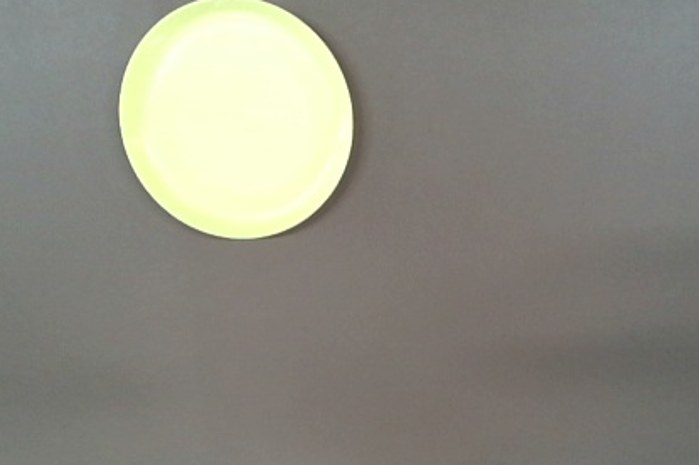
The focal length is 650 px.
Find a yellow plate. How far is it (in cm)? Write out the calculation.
Pixel: (236, 120)
Endpoints: (120, 117), (351, 117)
Apparent size = 351 - 120 = 231 px
True size ≈ 18.5 cm
Distance = focal length * true size / apparent size = 650 * 18.5 / 231 = 52.1 cm
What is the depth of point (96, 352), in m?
0.597
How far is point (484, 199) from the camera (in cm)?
55.1
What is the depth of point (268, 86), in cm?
52.0
